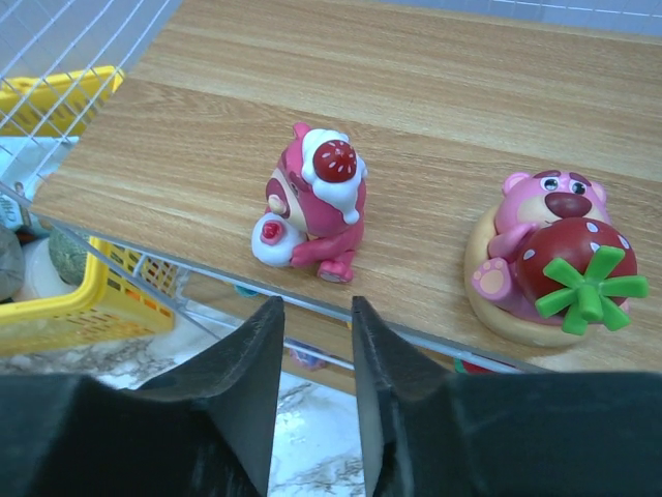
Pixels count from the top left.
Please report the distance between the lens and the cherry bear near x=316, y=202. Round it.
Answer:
Roughly 13 cm.
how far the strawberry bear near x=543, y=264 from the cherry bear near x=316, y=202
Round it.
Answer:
Roughly 7 cm.
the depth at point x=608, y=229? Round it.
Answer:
Roughly 11 cm.
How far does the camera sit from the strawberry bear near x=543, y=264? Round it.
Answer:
Roughly 11 cm.
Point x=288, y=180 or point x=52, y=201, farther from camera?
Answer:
Point x=52, y=201.
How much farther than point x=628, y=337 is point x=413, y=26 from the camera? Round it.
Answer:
Roughly 8 cm.
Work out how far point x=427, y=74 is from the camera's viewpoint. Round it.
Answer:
Roughly 21 cm.
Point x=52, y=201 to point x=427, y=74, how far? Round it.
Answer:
Roughly 20 cm.
